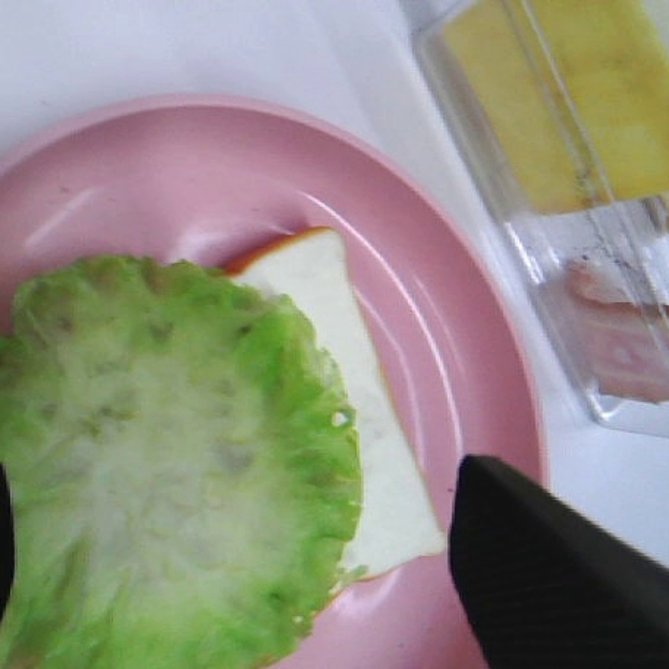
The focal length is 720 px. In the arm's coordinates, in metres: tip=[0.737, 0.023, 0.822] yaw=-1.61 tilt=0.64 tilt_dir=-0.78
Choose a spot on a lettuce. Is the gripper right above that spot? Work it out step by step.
Lettuce: pixel (154, 499)
Going straight down, the gripper lands at: (107, 469)
Gap right in the image ≈ 0.013 m
Gap up in the image ≈ -0.007 m
Image right, in the arm's axes = (cos(yaw), sin(yaw)) = (cos(-1.61), sin(-1.61)) = (-0.039, -0.999)
Image up, in the arm's axes = (-sin(yaw), cos(yaw)) = (0.999, -0.039)
Move = gap right × image right + gap up × image up = 0.013 × (-0.039, -0.999) + (-0.007) × (0.999, -0.039) = (-0.007, -0.013) m
Target = tip + move = (0.737, 0.023) + (-0.007, -0.013) = (0.730, 0.010) m
Length of the move = √((-0.007)² + (-0.013)²) = 0.015 m
Lined up (within 0.02 m)? 0.015 < 0.02, so yes
